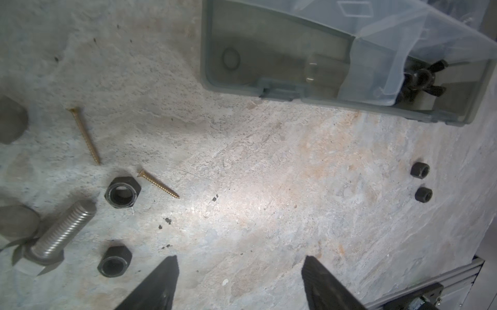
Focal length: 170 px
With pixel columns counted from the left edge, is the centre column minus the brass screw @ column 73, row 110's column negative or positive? positive
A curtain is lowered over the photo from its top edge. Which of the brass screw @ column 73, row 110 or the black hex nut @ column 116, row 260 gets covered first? the brass screw
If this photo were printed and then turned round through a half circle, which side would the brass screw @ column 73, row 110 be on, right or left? right
